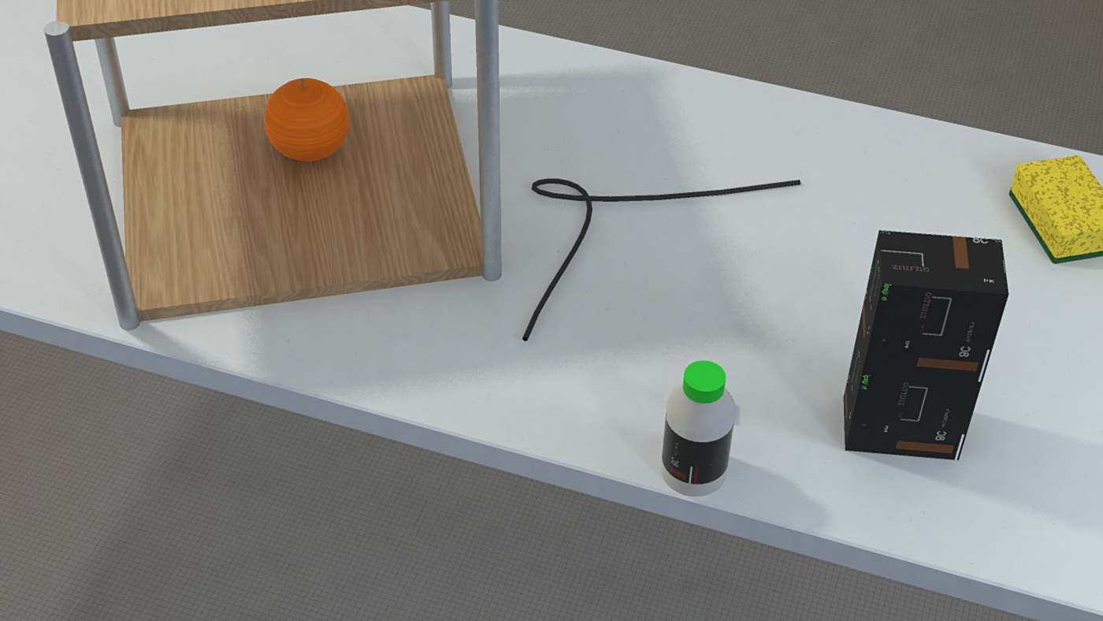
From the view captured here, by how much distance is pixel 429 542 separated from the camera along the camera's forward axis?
2170 mm

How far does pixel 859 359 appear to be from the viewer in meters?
1.22

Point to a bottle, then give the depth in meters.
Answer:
(698, 431), 1.176 meters

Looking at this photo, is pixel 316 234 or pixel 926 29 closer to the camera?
pixel 316 234

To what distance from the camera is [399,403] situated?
4.235 feet

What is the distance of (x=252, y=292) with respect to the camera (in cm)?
135.6

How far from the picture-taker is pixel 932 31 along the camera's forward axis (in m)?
2.98

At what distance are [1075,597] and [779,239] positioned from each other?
0.41 m

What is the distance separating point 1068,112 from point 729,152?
4.953 ft

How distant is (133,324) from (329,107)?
0.843 feet

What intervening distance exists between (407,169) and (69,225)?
0.30 m

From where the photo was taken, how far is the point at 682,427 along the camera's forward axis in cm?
118.0

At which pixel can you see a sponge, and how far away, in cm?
(1061,206), 140.6 cm

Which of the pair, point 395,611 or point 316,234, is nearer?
point 316,234

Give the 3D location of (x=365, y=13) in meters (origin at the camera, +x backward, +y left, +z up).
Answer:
(-1.651, 0.188, 0.299)

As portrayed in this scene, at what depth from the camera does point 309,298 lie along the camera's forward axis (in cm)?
136.9

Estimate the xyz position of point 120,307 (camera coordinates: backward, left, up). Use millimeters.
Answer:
(-1323, 348, 2)

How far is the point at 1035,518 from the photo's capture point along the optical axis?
121.9cm

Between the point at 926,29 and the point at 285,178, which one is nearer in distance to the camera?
the point at 285,178
